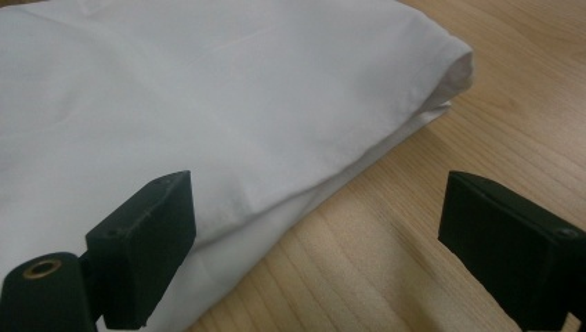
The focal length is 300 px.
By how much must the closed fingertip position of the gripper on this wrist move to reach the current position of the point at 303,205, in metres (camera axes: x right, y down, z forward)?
(-0.005, 0.008, 0.001)

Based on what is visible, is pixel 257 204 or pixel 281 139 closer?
pixel 257 204

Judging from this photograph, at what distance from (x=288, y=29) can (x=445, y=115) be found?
0.090 meters

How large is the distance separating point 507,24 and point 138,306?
0.226m

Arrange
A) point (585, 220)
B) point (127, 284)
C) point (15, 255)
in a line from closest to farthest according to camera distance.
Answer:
point (127, 284), point (15, 255), point (585, 220)

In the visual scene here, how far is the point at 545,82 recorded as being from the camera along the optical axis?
153mm

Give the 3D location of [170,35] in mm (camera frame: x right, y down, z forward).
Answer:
(-68, -72, 166)

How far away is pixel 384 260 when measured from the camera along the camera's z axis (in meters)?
0.114

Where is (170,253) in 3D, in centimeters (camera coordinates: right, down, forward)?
(-3.0, 2.2, 7.5)

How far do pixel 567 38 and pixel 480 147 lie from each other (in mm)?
98

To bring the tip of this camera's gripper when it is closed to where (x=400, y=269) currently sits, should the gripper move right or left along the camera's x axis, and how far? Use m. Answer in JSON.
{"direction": "right", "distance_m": 0.032}

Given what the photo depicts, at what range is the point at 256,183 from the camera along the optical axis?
0.372 ft

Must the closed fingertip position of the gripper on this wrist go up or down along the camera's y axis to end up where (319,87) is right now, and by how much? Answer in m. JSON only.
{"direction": "up", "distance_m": 0.043}

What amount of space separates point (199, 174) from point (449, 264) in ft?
0.338

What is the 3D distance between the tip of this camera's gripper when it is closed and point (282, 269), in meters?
0.035

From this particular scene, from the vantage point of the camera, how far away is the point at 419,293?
0.108 meters

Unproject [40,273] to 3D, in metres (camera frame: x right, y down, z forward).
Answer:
(-0.049, 0.021, 0.058)

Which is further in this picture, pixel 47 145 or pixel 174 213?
pixel 47 145

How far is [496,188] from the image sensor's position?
0.077 metres

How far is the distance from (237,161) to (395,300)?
8.0cm

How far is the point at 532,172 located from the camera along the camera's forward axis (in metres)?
0.129

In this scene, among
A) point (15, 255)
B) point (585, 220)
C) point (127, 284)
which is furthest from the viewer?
point (585, 220)

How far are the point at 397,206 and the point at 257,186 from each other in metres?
0.058

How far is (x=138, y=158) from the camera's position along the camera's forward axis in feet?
0.425

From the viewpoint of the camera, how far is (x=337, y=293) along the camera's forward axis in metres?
0.109

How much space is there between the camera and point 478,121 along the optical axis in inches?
5.64

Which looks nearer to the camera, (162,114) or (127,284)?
(127,284)
